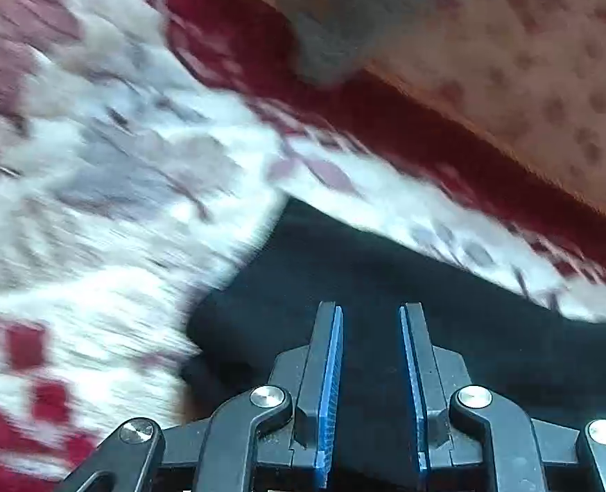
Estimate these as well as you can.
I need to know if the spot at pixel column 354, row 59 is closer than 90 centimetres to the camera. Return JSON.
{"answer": true}
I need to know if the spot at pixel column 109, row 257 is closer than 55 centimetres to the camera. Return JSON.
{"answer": true}
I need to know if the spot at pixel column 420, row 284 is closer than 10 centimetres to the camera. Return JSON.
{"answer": false}
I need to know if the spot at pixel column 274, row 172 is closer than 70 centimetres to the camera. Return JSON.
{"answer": true}
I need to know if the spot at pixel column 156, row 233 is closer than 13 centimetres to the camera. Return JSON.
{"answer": false}
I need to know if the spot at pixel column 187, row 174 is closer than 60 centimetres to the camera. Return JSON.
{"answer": true}
